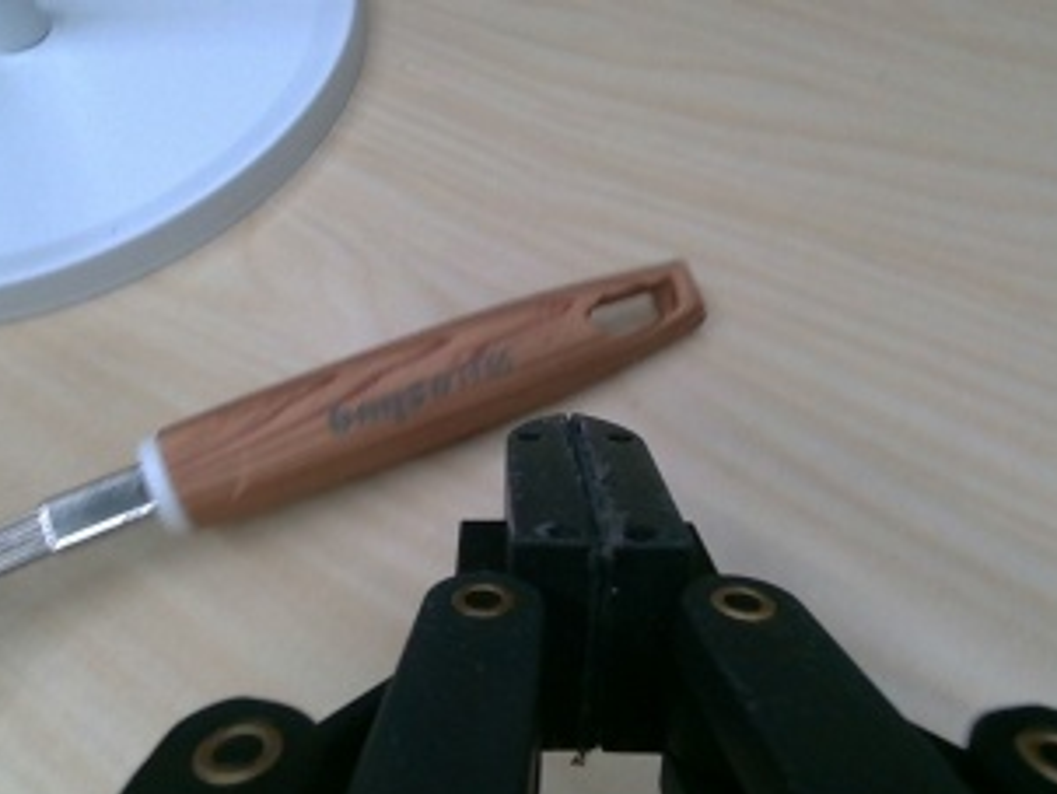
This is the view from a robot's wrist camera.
(1) width of the handle? [m]
Solution: Roughly 0.022 meters.
(2) Can you estimate how long the handle is? [m]
Solution: Roughly 0.120 meters at its longest.
(3) What's the z-distance of the handle from the camera? [m]
Solution: I'd say 0.151 meters.
